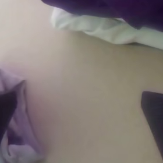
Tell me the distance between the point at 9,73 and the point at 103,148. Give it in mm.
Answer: About 192 mm, straight-line.
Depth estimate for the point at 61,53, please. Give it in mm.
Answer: The point at 61,53 sits about 304 mm away.
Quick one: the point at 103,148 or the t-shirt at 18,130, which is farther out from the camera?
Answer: The t-shirt at 18,130, I'd say.
